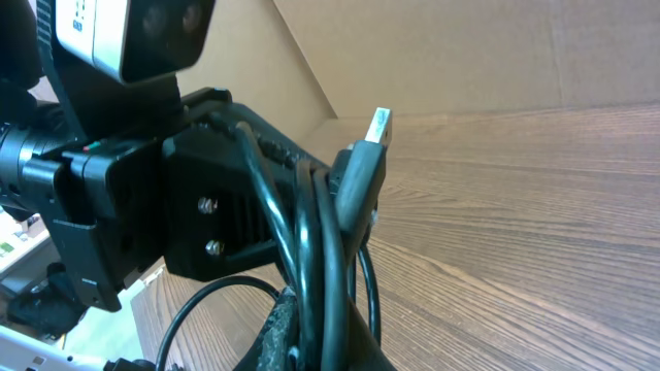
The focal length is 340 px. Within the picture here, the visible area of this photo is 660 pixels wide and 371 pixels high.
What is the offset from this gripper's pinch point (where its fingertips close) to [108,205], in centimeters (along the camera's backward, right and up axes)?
(-0.7, -6.7, 2.8)

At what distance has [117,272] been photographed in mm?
117

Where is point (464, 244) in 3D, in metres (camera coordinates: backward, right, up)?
(-0.471, 0.194, -0.086)

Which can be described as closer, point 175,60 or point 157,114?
point 175,60

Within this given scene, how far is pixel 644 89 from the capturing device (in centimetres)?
49.3

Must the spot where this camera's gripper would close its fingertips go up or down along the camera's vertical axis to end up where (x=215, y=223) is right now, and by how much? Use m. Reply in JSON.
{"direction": "up", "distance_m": 0.020}

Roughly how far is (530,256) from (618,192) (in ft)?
0.45

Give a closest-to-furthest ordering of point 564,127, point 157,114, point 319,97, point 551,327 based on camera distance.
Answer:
point 157,114, point 551,327, point 564,127, point 319,97

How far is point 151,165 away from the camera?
0.11m

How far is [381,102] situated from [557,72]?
0.44m

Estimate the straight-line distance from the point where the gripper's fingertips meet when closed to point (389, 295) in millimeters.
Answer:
405

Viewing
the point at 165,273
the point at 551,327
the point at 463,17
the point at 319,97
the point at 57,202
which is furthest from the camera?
the point at 319,97

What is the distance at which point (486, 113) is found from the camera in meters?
0.69

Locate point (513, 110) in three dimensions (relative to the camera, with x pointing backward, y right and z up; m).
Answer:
(-0.656, 0.366, 0.144)

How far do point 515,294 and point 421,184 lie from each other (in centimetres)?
27.6

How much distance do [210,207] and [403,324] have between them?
375mm

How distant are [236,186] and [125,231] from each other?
0.135 ft

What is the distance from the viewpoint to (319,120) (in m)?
1.17

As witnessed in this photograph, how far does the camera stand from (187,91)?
90.6 centimetres

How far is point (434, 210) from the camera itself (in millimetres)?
555

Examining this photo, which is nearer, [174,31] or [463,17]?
[174,31]

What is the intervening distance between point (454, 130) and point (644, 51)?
1.008 feet

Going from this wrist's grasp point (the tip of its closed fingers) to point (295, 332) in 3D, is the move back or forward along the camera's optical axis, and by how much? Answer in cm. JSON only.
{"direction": "back", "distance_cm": 2.2}

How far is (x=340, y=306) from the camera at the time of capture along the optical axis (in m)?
0.07

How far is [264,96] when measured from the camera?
3.413 feet

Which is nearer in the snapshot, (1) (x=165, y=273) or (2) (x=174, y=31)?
(2) (x=174, y=31)

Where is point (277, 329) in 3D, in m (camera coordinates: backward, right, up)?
(-0.069, -0.010, -0.030)
